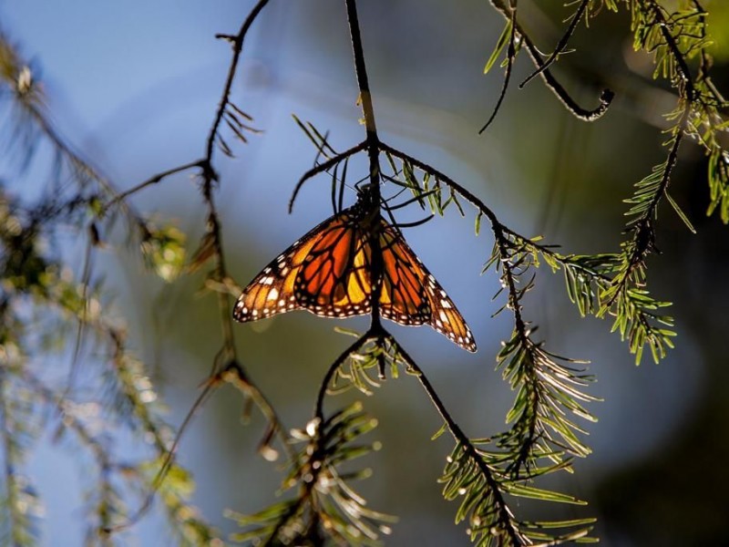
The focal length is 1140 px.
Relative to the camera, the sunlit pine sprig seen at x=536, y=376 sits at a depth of 0.402 m.
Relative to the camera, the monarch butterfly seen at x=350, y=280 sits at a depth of 0.438 m.
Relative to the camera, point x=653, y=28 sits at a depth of 0.397 m.
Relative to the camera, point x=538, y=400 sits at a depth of 0.402 m.
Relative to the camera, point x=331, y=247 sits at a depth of 0.413 m.
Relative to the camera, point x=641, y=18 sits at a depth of 0.399 m.
